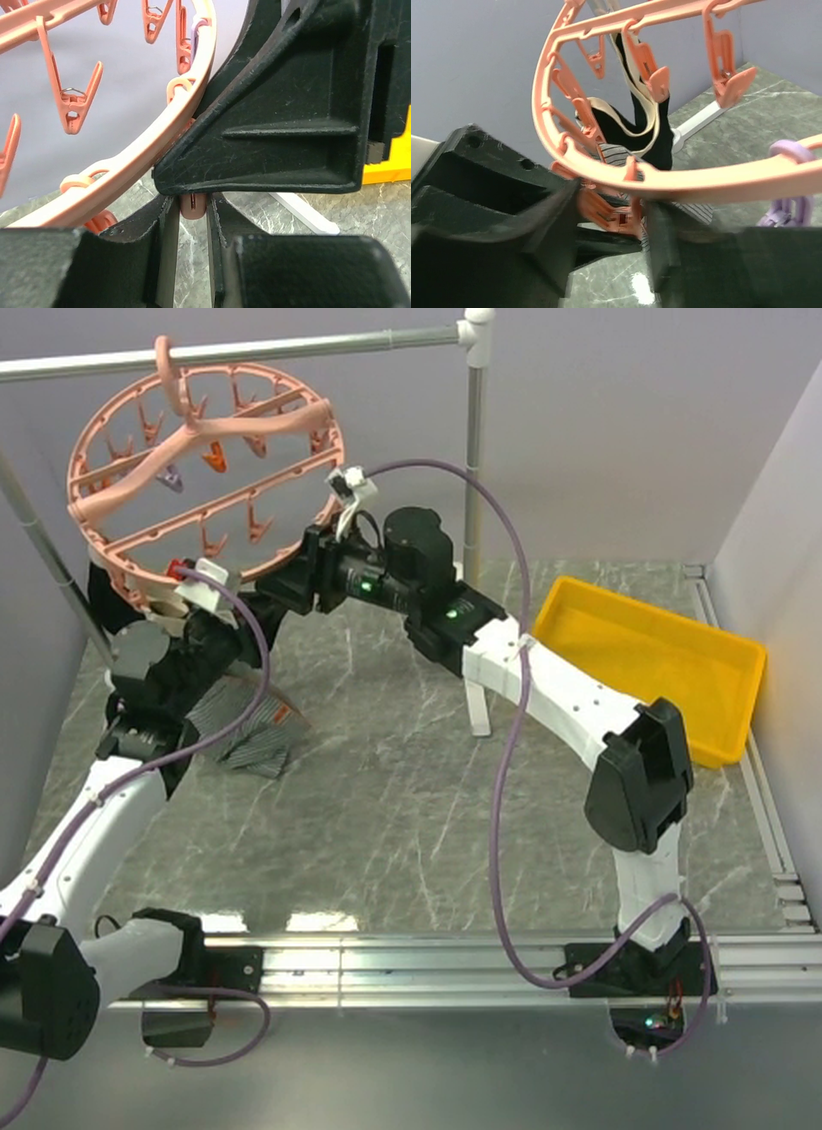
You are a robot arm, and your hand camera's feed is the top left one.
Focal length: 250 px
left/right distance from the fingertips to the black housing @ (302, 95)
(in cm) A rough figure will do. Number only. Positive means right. 4
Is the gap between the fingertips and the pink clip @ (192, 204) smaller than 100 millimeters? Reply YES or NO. YES
